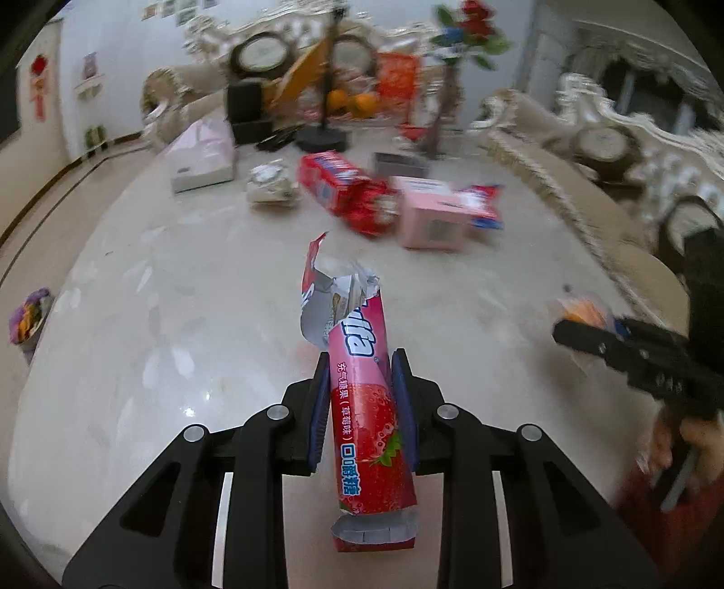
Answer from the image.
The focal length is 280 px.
Query: Verify: the point at <230, 254> has smaller depth from the camera than the point at <368, 241>. Yes or no?
Result: Yes
Query: How far away does the point at <383, 115> sit from the point where this was shot, in cm? Number only.
Result: 58.1
Query: Hey, which is nearer the camera, the point at <337, 316> or the point at <421, 271>?
Result: point at <337, 316>
Query: How far from the camera would you say the point at <182, 225> is, in cm? Number only.
Result: 24.6
Query: I'd like the distance from the camera to the point at <195, 229>. In cm, please. Number only.
Result: 24.3
